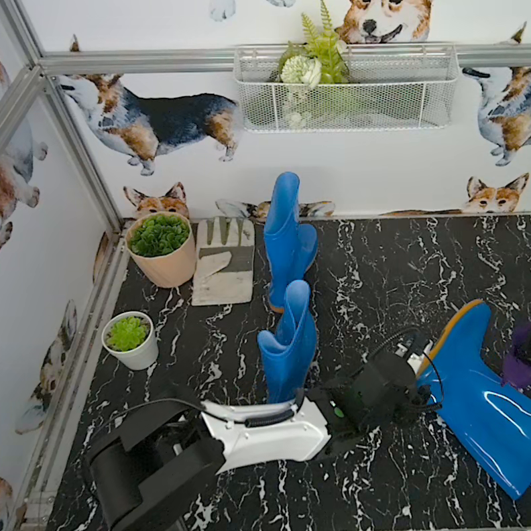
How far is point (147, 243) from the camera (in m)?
1.042
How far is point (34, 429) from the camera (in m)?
0.935
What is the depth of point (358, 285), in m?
1.109
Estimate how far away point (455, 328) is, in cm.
95.5
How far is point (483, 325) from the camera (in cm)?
98.7
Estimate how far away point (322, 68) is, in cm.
84.1
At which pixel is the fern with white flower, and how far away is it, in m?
(318, 57), 0.835 m
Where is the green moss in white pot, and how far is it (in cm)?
(128, 332), 91.0 cm
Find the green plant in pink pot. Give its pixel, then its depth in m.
(151, 236), 1.040 m
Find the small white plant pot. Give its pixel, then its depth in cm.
(129, 335), 91.3 cm
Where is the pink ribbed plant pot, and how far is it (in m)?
(161, 245), 1.043 m
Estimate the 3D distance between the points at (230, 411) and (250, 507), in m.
0.388
